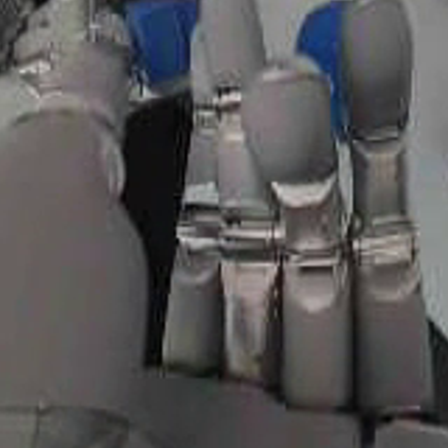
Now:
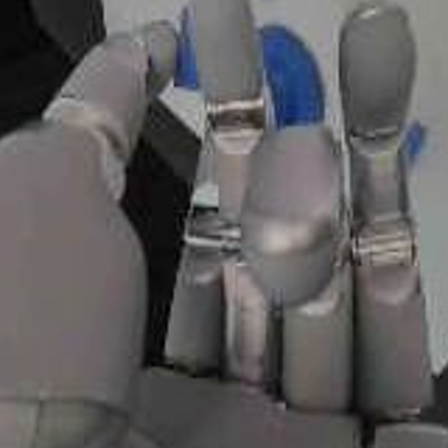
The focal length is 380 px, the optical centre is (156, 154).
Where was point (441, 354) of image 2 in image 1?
out of view
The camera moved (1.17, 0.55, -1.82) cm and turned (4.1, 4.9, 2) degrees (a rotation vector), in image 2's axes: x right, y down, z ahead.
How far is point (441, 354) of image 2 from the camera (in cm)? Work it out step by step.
In image 1: out of view, so can't triangulate
Estimated depth ≈ 16.1 cm
